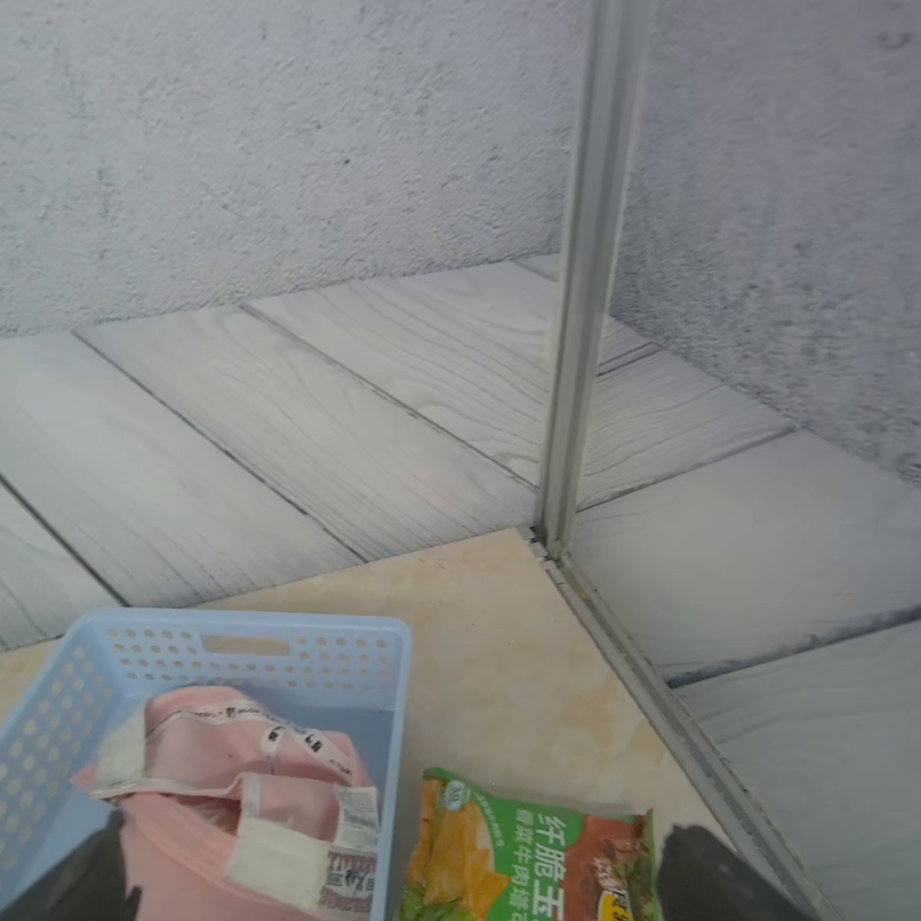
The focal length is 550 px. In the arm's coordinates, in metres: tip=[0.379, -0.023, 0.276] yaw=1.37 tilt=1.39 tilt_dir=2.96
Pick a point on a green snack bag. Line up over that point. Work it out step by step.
Green snack bag: pixel (529, 886)
Spot straight below the gripper: below the picture
Offset right in the picture ≈ 0.050 m
Offset up in the picture ≈ 0.076 m
Picture right, in the arm's axes = (cos(yaw), sin(yaw)) = (cos(1.37), sin(1.37)) = (0.199, 0.980)
Picture up, in the arm's axes = (-sin(yaw), cos(yaw)) = (-0.980, 0.199)
Move = offset right × picture right + offset up × picture up = 0.050 × (0.199, 0.980) + 0.076 × (-0.980, 0.199) = (-0.065, 0.064) m
New position = tip + move = (0.379, -0.023) + (-0.065, 0.064) = (0.314, 0.041) m
Length of the move = √((-0.065)² + 0.064²) = 0.091 m
Lined up already (within 0.02 m)? 0.091 ≥ 0.02, so no
